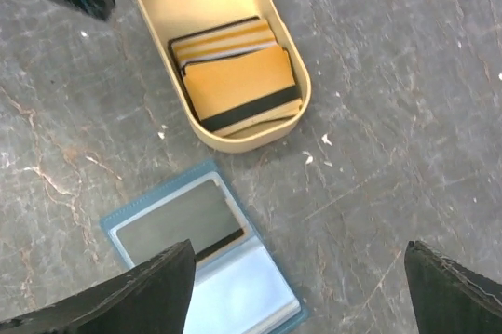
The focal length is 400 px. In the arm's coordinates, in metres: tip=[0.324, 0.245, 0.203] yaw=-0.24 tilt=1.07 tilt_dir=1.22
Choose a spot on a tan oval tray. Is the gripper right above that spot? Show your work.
Tan oval tray: pixel (185, 6)
Spot straight below the gripper: (255, 262)
Error right in the picture ≈ -0.067 m
Error up in the picture ≈ 0.223 m
Picture right, in the arm's axes = (cos(yaw), sin(yaw)) = (cos(-0.24), sin(-0.24)) = (0.971, -0.238)
Picture up, in the arm's axes = (-sin(yaw), cos(yaw)) = (0.238, 0.971)
Move = error right × picture right + error up × picture up = -0.067 × (0.971, -0.238) + 0.223 × (0.238, 0.971) = (-0.012, 0.232) m
New position = tip + move = (0.324, 0.245) + (-0.012, 0.232) = (0.312, 0.477) m
Distance to move = √((-0.012)² + 0.232²) = 0.232 m
Lined up (within 0.02 m)? 0.232 ≥ 0.02, so no
